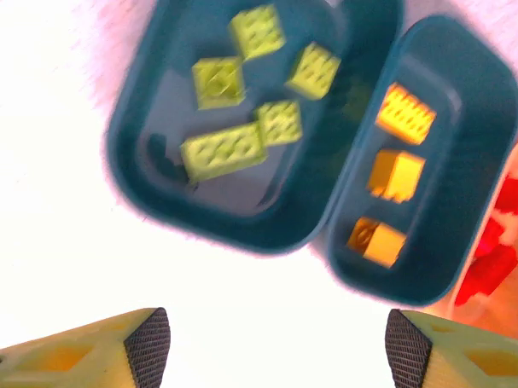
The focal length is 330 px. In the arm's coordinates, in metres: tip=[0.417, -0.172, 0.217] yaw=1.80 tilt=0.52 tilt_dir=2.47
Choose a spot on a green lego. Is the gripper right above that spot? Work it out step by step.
Green lego: pixel (218, 80)
Spot straight below the gripper: (189, 221)
Offset right in the picture ≈ 0.030 m
Offset up in the picture ≈ 0.101 m
Picture right, in the arm's axes = (cos(yaw), sin(yaw)) = (cos(1.80), sin(1.80)) = (-0.227, 0.974)
Picture up, in the arm's axes = (-sin(yaw), cos(yaw)) = (-0.974, -0.227)
Move = offset right · picture right + offset up · picture up = 0.030 · (-0.227, 0.974) + 0.101 · (-0.974, -0.227) = (-0.105, 0.006) m
Target = tip + move = (0.417, -0.172) + (-0.105, 0.006) = (0.312, -0.166) m
Distance to move = √((-0.105)² + 0.006²) = 0.105 m
Lined up (within 0.02 m)? 0.105 ≥ 0.02, so no
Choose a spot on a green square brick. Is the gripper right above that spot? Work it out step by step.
Green square brick: pixel (279, 119)
Spot straight below the gripper: (189, 221)
Offset right in the picture ≈ 0.081 m
Offset up in the picture ≈ 0.074 m
Picture right, in the arm's axes = (cos(yaw), sin(yaw)) = (cos(1.80), sin(1.80)) = (-0.227, 0.974)
Picture up, in the arm's axes = (-sin(yaw), cos(yaw)) = (-0.974, -0.227)
Move = offset right · picture right + offset up · picture up = 0.081 · (-0.227, 0.974) + 0.074 · (-0.974, -0.227) = (-0.090, 0.062) m
Target = tip + move = (0.417, -0.172) + (-0.090, 0.062) = (0.327, -0.110) m
Distance to move = √((-0.090)² + 0.062²) = 0.109 m
Lined up (within 0.02 m)? 0.109 ≥ 0.02, so no
